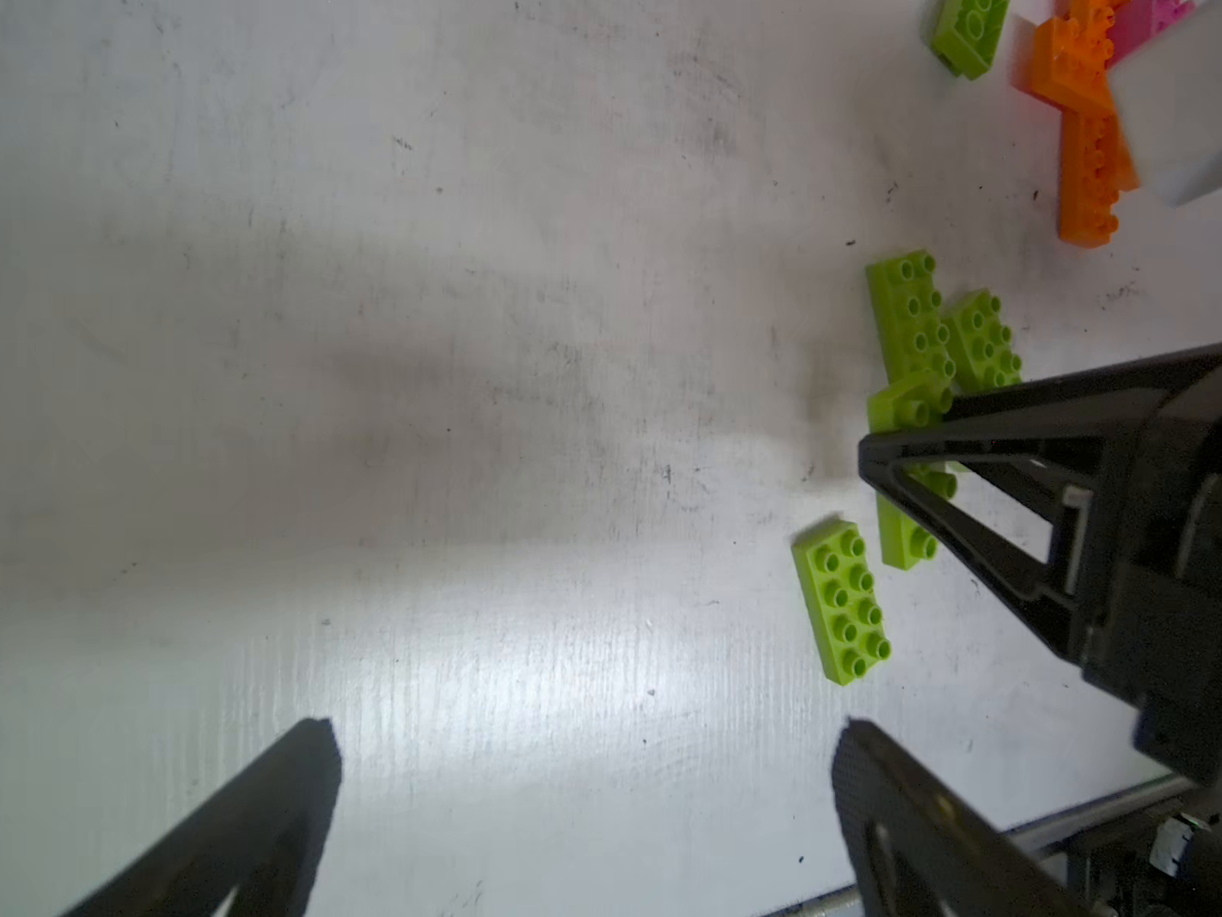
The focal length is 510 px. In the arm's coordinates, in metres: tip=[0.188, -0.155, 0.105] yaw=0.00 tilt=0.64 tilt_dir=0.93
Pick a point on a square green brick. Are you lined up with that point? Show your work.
Square green brick: at (903, 291)
Where the gripper would land, going straight down: (479, 617)
Error right in the picture ≈ 0.197 m
Error up in the picture ≈ 0.128 m
Picture right, in the arm's axes = (cos(yaw), sin(yaw)) = (cos(0.00), sin(0.00)) = (1.000, 0.000)
Picture up, in the arm's axes = (-sin(yaw), cos(yaw)) = (0.000, 1.000)
Move = error right × picture right + error up × picture up = 0.197 × (1.000, 0.000) + 0.128 × (0.000, 1.000) = (0.197, 0.128) m
New position = tip + move = (0.188, -0.155) + (0.197, 0.128) = (0.385, -0.027) m
Length of the move = √(0.197² + 0.128²) = 0.235 m
Lined up (within 0.02 m)? 0.235 ≥ 0.02, so no
